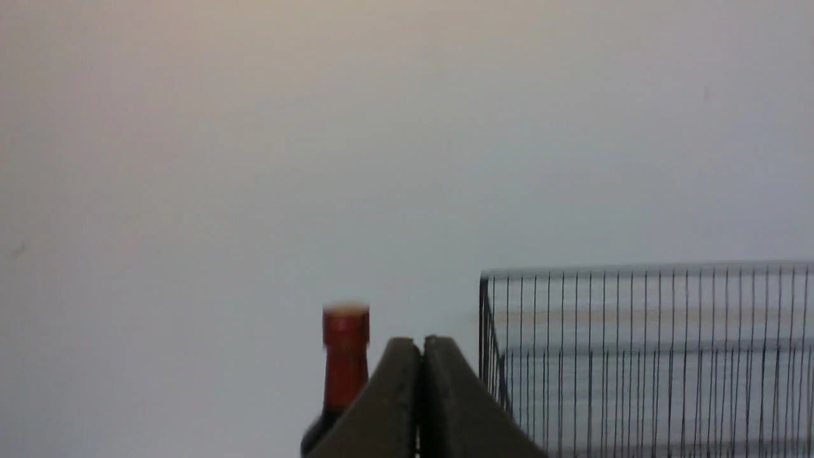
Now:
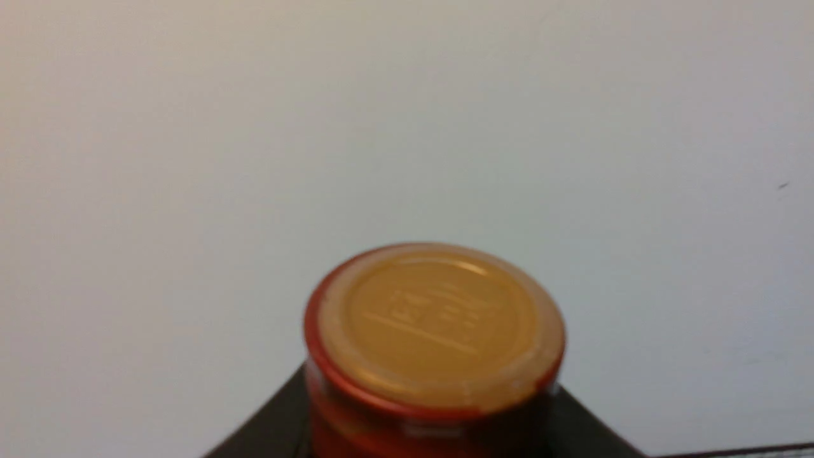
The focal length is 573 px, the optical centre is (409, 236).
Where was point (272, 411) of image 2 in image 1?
on the gripper
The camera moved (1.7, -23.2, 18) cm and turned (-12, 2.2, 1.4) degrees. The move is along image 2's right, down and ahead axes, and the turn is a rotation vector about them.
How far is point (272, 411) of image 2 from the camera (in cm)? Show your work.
Match in image 1: it moves with the camera, so can't triangulate
Estimated depth ≈ 9.2 cm
